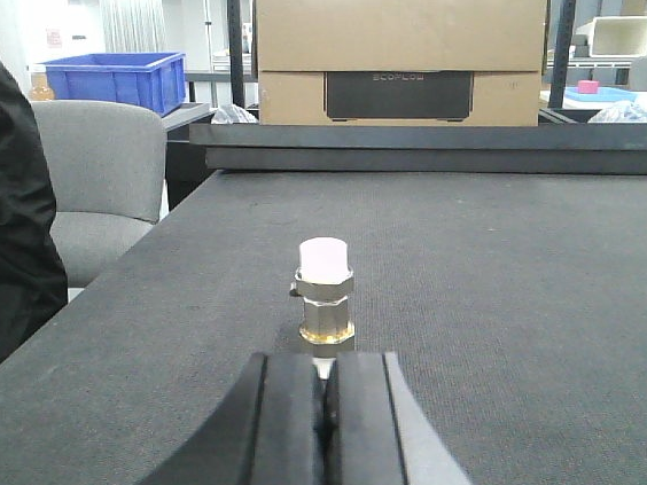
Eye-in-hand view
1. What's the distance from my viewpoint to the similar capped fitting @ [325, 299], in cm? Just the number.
38.0
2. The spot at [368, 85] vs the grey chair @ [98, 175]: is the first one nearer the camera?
Yes
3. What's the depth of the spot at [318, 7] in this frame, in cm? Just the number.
87.7
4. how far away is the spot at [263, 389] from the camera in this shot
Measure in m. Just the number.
0.092
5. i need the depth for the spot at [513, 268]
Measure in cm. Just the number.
57.4
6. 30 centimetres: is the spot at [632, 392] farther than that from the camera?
Yes
